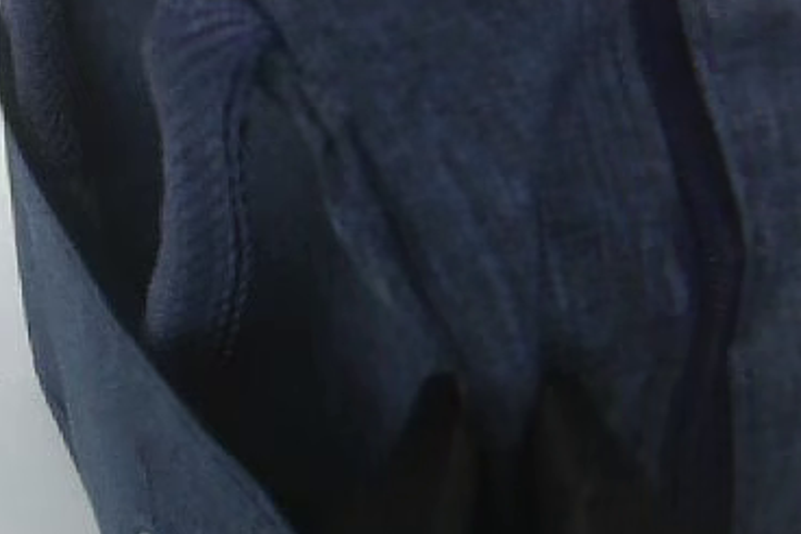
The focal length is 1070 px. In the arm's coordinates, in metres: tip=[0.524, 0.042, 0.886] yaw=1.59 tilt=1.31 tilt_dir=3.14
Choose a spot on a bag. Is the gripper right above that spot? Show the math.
Bag: pixel (510, 70)
Where the gripper would land: (504, 458)
Error right in the image ≈ -0.003 m
Error up in the image ≈ 0.019 m
Image right, in the arm's axes = (cos(yaw), sin(yaw)) = (cos(1.59), sin(1.59)) = (-0.019, 1.000)
Image up, in the arm's axes = (-sin(yaw), cos(yaw)) = (-1.000, -0.019)
Move = error right · image right + error up · image up = -0.003 · (-0.019, 1.000) + 0.019 · (-1.000, -0.019) = (-0.019, -0.003) m
New position = tip + move = (0.524, 0.042) + (-0.019, -0.003) = (0.505, 0.039) m
Length of the move = √((-0.019)² + (-0.003)²) = 0.019 m
Lined up (within 0.02 m)? 0.019 < 0.02, so yes
